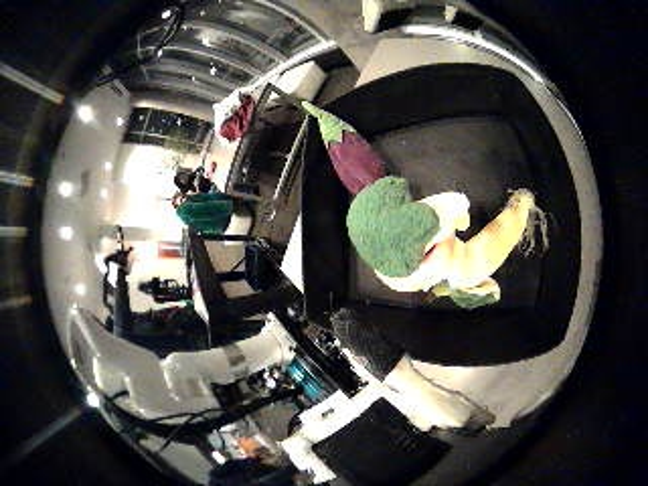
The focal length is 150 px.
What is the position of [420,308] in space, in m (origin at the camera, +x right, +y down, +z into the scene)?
(0.175, 0.124, 0.227)

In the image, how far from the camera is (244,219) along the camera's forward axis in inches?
70.31

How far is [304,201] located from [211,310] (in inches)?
21.27

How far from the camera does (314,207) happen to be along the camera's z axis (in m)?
0.25

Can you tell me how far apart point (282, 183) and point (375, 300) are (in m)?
1.34

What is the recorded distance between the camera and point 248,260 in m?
1.35

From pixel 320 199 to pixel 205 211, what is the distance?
1.77 m

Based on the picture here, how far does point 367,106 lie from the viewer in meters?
0.21

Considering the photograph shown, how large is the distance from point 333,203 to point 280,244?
131.1 centimetres

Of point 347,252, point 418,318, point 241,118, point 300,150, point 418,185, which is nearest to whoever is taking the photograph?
point 418,318

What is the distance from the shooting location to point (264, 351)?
33.7cm

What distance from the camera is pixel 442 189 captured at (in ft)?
0.69

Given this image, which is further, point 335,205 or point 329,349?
point 329,349

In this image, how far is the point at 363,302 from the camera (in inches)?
11.36

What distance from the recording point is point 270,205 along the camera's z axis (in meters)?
1.67

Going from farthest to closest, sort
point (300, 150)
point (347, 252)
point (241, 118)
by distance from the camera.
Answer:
1. point (300, 150)
2. point (241, 118)
3. point (347, 252)

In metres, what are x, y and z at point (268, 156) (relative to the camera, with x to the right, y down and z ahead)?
(-0.714, -1.096, 1.804)

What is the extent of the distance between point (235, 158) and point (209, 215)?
85.7 centimetres

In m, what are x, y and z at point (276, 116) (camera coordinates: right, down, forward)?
(-0.684, -1.845, 1.829)

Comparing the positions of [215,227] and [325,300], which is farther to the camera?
[215,227]

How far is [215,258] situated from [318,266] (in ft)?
11.29

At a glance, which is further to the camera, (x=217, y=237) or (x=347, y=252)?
(x=217, y=237)

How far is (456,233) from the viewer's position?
0.19 metres
